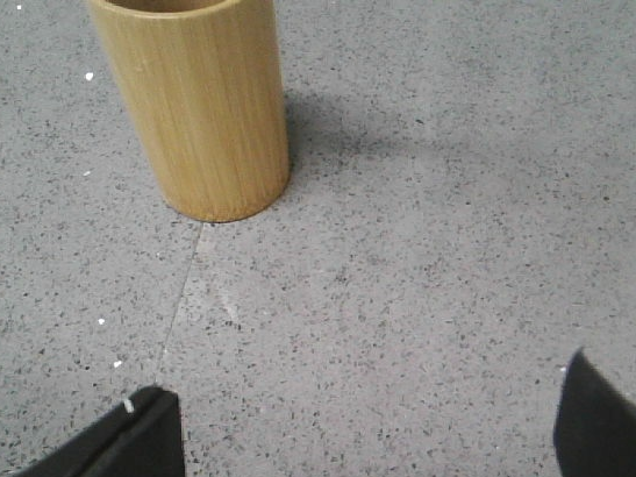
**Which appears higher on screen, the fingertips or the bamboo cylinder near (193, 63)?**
The bamboo cylinder near (193, 63)

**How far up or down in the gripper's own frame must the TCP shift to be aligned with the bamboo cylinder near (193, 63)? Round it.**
7 centimeters up

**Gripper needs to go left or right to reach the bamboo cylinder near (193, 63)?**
Left

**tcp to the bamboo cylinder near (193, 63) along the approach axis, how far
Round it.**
About 16 centimeters

